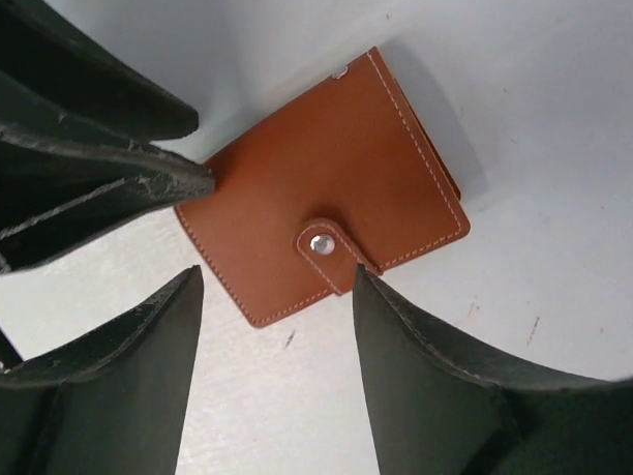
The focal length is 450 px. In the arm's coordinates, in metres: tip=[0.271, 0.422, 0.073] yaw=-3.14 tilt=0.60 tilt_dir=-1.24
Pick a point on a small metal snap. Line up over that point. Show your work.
Small metal snap: pixel (321, 242)
Spot straight below the gripper: (294, 243)
Gap right in the picture ~ 0.011 m
Gap up in the picture ~ 0.001 m
Picture right, in the arm's axes = (cos(yaw), sin(yaw)) = (cos(-3.14), sin(-3.14)) = (-1.000, -0.002)
Picture up, in the arm's axes = (-sin(yaw), cos(yaw)) = (0.002, -1.000)
Move = gap right * picture right + gap up * picture up = 0.011 * (-1.000, -0.002) + 0.001 * (0.002, -1.000) = (-0.011, -0.001) m
New position = tip + move = (0.271, 0.422) + (-0.011, -0.001) = (0.260, 0.421) m
Distance to move = sqrt((-0.011)**2 + (-0.001)**2) = 0.011 m
Lined up before the move (within 0.02 m)? 0.011 < 0.02, so yes
